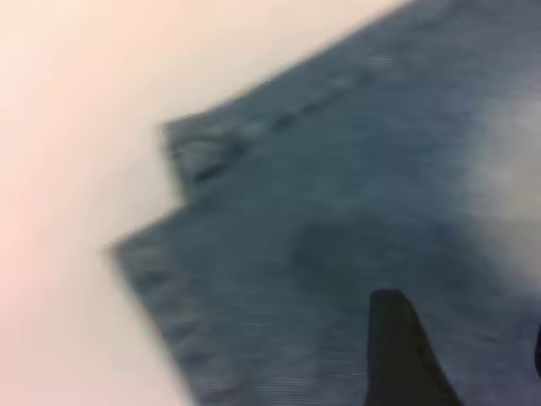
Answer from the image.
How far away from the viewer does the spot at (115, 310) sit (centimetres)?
18.5 centimetres
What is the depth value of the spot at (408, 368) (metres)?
0.090 metres
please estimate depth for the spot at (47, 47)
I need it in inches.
8.4 inches
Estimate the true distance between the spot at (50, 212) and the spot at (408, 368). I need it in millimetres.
153 millimetres
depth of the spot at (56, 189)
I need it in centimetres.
19.8 centimetres
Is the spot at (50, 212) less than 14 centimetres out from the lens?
no
